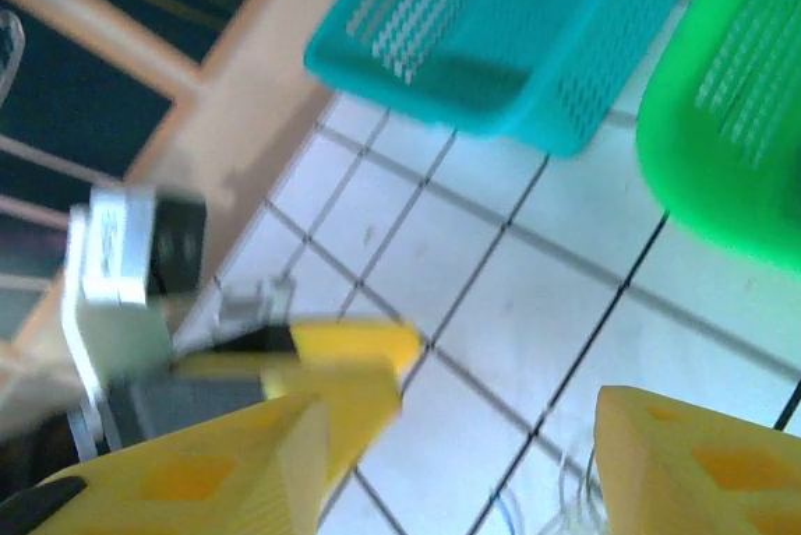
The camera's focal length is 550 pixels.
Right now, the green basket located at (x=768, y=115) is 26.5 cm from the gripper tips.
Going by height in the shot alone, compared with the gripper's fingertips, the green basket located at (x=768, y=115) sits higher.
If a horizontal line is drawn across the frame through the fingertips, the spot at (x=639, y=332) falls above it.
